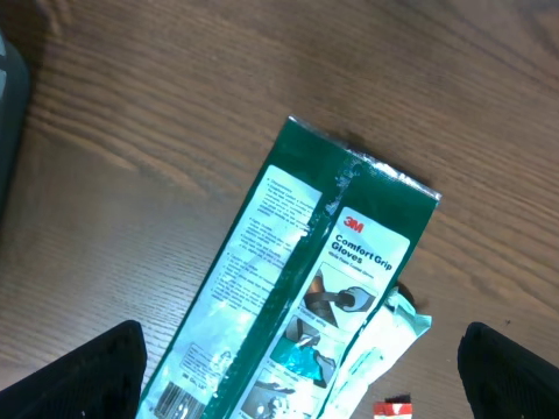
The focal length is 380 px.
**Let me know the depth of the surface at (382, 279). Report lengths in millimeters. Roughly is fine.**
290

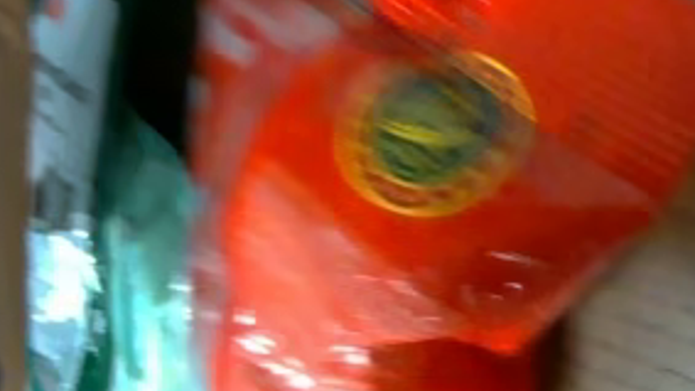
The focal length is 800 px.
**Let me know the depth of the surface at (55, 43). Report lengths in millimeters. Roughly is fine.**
246

